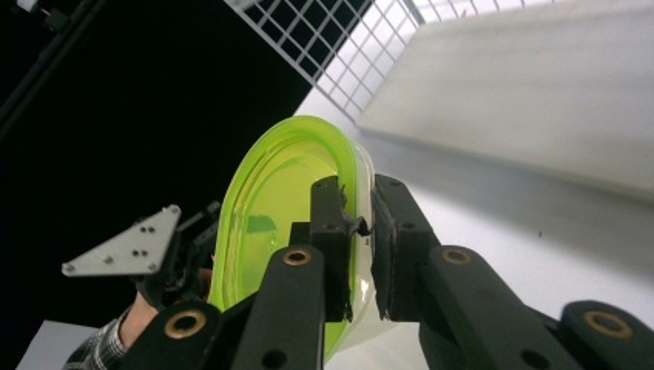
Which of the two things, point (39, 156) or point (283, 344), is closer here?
point (283, 344)

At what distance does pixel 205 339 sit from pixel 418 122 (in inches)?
11.94

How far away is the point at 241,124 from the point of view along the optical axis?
1134 mm

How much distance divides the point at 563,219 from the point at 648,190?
44 mm

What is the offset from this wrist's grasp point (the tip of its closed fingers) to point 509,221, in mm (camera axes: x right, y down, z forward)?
(120, 19, 123)

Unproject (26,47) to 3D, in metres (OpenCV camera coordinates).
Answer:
(-0.756, -0.348, 0.842)

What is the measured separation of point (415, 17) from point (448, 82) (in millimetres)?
136

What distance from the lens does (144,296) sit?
28.4 cm

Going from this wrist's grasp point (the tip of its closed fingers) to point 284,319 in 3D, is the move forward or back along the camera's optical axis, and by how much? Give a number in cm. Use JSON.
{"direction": "back", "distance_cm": 5.5}

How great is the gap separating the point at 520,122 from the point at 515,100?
2.3cm

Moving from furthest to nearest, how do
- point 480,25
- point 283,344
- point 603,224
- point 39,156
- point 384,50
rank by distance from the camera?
point 39,156 > point 384,50 > point 480,25 > point 603,224 > point 283,344

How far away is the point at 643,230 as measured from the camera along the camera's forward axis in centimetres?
18.3

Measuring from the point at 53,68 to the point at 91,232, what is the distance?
0.476 metres

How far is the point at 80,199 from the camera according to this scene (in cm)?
98.4

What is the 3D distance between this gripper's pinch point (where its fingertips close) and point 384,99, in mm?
295

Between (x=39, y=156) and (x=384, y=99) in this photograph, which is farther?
(x=39, y=156)

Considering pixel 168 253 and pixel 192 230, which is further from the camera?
pixel 192 230

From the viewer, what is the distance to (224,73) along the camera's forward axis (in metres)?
1.067

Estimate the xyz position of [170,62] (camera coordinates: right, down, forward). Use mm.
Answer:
(-462, -362, 988)

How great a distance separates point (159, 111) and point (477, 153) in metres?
0.993

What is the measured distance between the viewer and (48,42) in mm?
856

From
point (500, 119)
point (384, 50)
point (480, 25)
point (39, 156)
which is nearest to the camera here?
point (500, 119)

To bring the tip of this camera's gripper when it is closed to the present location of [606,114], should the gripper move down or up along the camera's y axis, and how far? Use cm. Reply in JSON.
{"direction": "up", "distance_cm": 5.1}

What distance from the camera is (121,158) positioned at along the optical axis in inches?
39.41

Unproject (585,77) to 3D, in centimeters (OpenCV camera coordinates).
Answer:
(18.1, -7.4, 23.2)

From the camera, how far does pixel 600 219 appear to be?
0.199 m

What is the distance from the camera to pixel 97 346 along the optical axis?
1.215ft
